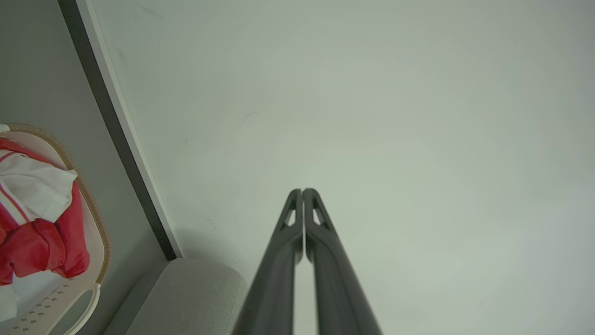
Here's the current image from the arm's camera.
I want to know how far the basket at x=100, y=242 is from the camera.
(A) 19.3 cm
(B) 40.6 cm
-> B
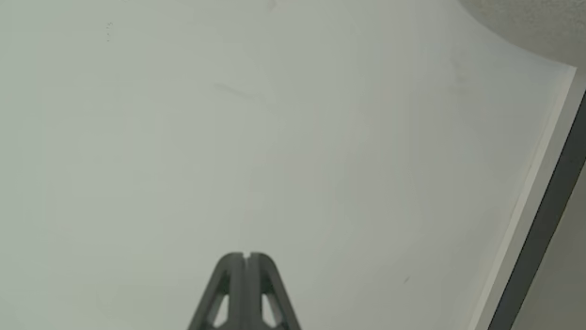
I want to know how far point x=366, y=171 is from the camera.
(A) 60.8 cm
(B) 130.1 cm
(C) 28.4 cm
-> A
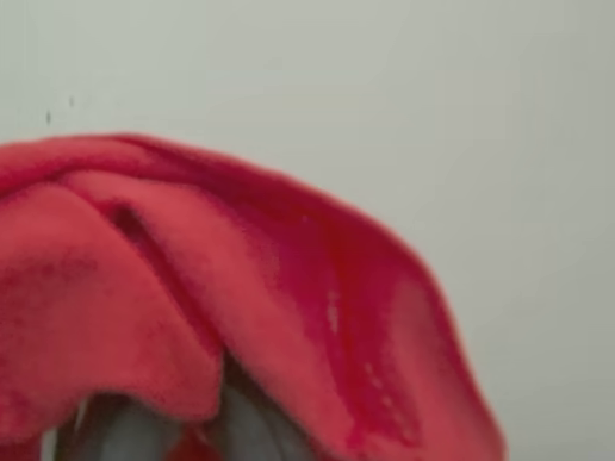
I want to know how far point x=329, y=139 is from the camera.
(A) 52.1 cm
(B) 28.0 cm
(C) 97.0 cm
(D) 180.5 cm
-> A
